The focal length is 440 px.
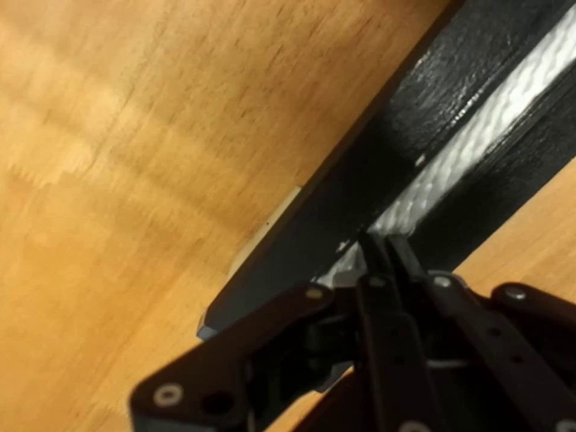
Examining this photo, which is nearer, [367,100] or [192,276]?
[367,100]

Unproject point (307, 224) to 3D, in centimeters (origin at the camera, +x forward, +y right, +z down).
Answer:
(16.5, 0.7, 0.3)

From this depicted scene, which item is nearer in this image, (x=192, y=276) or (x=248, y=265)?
(x=248, y=265)

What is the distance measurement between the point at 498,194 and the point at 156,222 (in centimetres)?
16.2

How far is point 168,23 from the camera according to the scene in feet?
0.612

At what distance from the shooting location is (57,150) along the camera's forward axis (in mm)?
214

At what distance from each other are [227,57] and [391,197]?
0.095 metres

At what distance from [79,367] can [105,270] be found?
0.257 feet

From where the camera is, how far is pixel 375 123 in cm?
14.7

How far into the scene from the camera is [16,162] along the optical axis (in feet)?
0.713

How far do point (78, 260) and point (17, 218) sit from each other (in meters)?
0.036

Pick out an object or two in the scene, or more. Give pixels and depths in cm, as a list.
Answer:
- groove [462, 114]: 14.3 cm

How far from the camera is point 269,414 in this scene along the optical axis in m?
0.104

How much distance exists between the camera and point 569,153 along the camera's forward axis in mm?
150

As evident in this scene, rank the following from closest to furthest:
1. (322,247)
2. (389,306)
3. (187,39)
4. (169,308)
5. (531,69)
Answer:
1. (389,306)
2. (531,69)
3. (322,247)
4. (187,39)
5. (169,308)

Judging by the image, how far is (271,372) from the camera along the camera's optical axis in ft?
0.339

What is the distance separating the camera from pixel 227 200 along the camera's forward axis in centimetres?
22.3

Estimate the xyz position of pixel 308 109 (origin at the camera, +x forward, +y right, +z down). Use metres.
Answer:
(0.201, 0.010, -0.049)
